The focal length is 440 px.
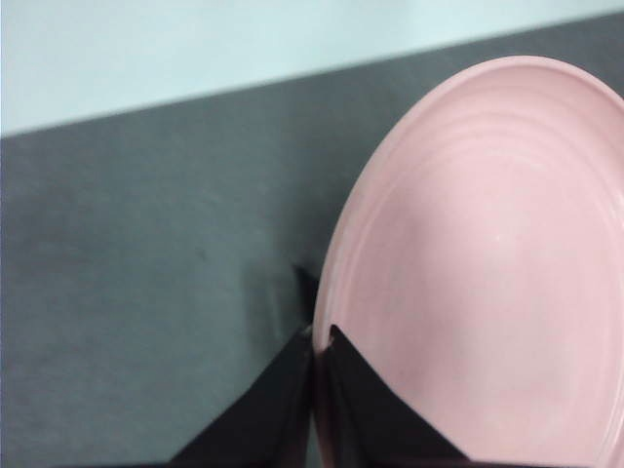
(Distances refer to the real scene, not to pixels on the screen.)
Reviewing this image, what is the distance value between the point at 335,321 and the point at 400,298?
33 mm

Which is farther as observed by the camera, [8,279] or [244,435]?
[8,279]

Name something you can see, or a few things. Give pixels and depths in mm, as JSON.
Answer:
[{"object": "pink plate", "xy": [487, 272], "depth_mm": 172}]

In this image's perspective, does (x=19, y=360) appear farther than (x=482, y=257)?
Yes

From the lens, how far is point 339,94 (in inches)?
27.16

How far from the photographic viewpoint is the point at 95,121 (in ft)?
2.281

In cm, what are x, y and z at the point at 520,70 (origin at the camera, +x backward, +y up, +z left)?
(-15.8, 5.8, -7.1)

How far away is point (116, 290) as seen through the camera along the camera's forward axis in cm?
56.2

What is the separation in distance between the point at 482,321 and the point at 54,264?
58.2cm

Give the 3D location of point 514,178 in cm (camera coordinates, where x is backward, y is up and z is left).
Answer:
(-17.7, 2.2, -7.8)

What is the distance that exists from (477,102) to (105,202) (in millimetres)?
585

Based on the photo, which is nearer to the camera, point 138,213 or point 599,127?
point 599,127

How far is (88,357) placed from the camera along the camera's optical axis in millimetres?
526

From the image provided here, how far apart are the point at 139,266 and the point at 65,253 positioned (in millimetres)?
106

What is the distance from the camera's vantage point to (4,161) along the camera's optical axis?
0.670m

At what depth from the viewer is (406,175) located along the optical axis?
151 millimetres

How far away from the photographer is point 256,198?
612mm

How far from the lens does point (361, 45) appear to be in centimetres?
68.5
